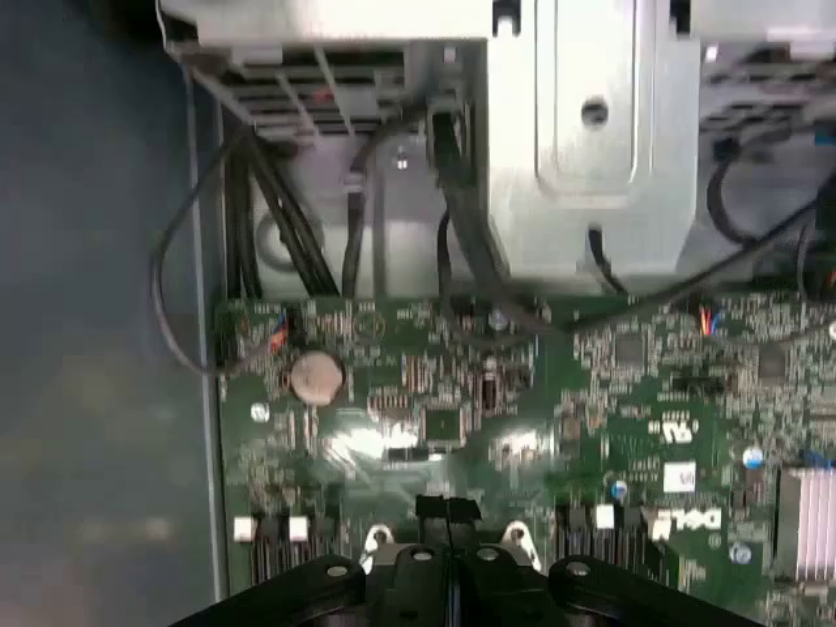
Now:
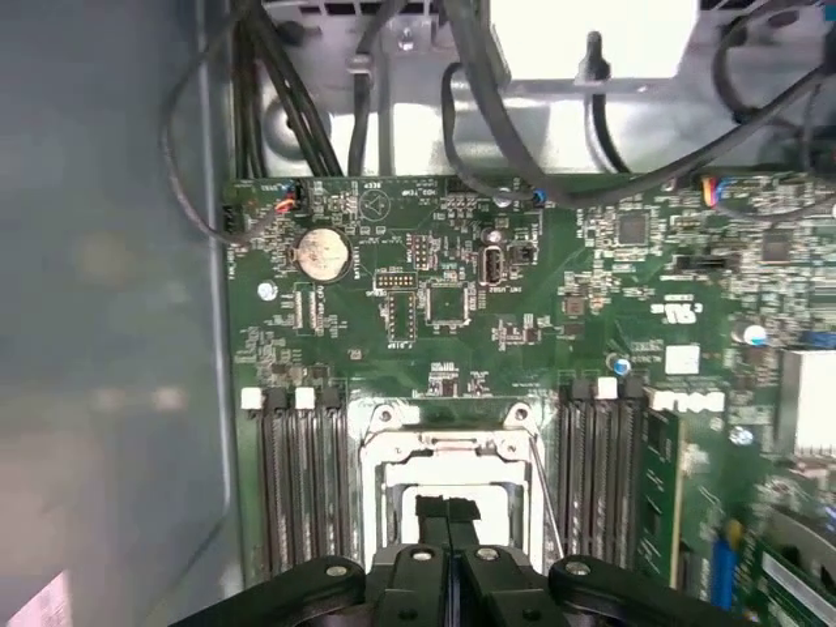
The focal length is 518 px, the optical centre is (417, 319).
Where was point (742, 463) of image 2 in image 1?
[741, 580]
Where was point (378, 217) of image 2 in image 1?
[372, 339]
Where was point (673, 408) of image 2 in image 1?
[671, 527]
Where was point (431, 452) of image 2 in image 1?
hidden
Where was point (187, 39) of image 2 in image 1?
[178, 173]
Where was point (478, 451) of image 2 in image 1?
hidden
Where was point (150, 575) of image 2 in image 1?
out of view
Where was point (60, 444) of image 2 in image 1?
out of view
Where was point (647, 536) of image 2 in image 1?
out of view
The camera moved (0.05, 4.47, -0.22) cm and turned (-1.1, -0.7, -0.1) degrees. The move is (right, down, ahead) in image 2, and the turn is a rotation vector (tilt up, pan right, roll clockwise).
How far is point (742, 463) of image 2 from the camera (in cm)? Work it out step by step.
In image 1: (741, 580)
Lens distortion: small
Without the rotation = (741, 580) rotated by (1.1, 0.7, 0.1) degrees = (746, 570)
Disparity in y = 570 - 463 = 107 px
Pixels from centre = 570 - 319 = 251 px
Depth = (focal length · move down - pixels from centre · move ahead) / disparity = (518 · 4.47 - 251 · (-0.22)) / 107 = (2315.46 - (-55.22)) / 107 = 2370.68 / 107 = 22.2 cm
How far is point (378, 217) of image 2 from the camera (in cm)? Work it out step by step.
In image 1: (372, 339)
Lens distortion: small
Without the rotation = (372, 339) rotated by (1.1, 0.7, 0.1) degrees = (378, 329)
Disparity in y = 329 - 217 = 112 px
Pixels from centre = 329 - 319 = 10 px
Depth = (focal length · move down - pixels from centre · move ahead) / disparity = (518 · 4.47 - 10 · (-0.22)) / 112 = (2315.46 - (-2.2)) / 112 = 2317.66 / 112 = 20.7 cm
